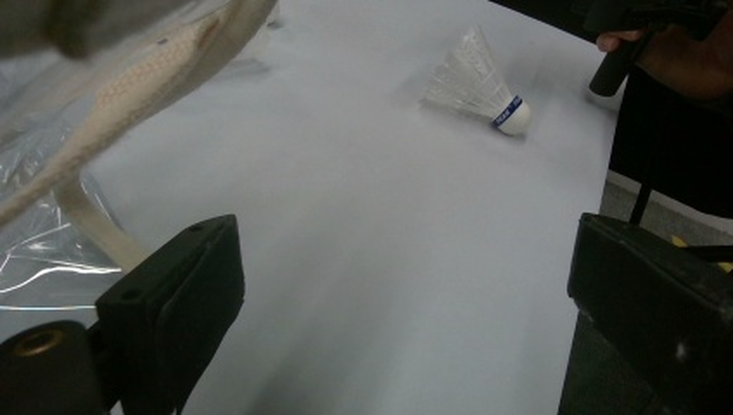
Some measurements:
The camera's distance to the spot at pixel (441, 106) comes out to 296 mm.
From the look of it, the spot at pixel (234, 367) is 142 mm from the camera.
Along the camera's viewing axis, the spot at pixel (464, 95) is 270 mm out.
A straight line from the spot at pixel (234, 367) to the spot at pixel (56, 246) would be 85 mm long.
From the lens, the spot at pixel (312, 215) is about 198 mm away.
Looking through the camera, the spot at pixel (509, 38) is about 422 mm away.
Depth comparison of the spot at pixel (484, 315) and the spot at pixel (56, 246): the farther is the spot at pixel (484, 315).
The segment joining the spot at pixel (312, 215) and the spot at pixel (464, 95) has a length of 149 mm.
